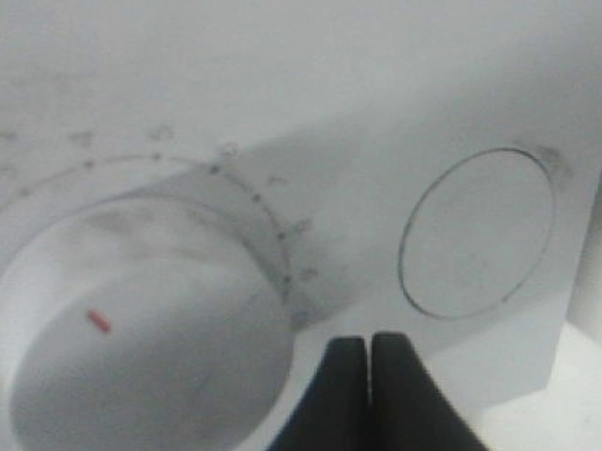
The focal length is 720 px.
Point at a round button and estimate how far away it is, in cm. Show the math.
Pixel: (478, 228)
Edge pixels: (428, 315), (525, 153)
Apparent size = sqrt((525 - 428)**2 + (315 - 153)**2) = 189 px
True size ~ 3.5 cm
Depth = focal length * true size / apparent size = 720 * 3.5 / 189 = 13.3 cm
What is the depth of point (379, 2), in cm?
10.3
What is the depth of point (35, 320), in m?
0.084
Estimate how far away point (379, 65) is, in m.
0.106
